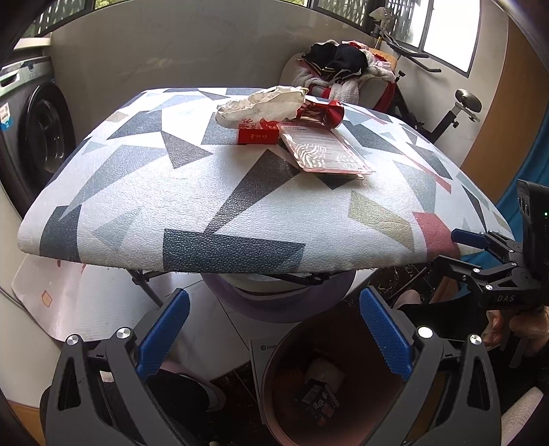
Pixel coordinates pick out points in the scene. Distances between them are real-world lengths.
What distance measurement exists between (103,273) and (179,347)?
31.4 centimetres

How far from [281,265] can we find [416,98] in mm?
1822

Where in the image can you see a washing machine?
(37, 136)

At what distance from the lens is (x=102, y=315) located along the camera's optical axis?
38.3 centimetres

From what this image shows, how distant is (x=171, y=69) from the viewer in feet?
2.507

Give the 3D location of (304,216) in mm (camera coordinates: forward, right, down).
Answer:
(194, 29, -11)

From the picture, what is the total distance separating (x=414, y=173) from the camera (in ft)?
0.996

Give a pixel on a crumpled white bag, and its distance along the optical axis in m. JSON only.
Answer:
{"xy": [261, 103], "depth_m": 0.209}

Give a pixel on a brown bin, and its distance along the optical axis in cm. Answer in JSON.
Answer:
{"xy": [330, 376], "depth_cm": 36.2}

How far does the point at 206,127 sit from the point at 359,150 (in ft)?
0.841

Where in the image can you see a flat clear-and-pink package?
(323, 149)

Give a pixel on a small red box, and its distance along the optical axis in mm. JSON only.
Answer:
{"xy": [257, 135], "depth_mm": 266}

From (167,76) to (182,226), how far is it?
3.622 ft

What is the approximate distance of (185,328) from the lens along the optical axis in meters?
0.533

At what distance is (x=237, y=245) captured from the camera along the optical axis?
166 mm

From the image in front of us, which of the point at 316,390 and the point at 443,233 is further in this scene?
the point at 316,390

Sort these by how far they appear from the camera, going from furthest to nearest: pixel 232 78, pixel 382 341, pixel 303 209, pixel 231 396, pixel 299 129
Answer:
pixel 232 78, pixel 231 396, pixel 299 129, pixel 303 209, pixel 382 341

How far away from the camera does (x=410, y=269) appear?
2.535ft

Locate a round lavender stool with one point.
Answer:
[281, 298]

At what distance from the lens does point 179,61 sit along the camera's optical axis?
0.754 meters

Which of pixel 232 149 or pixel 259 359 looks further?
pixel 259 359

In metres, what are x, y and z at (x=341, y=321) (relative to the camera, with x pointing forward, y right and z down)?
(0.310, 0.113, 0.154)

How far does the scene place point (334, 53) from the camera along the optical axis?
882 millimetres
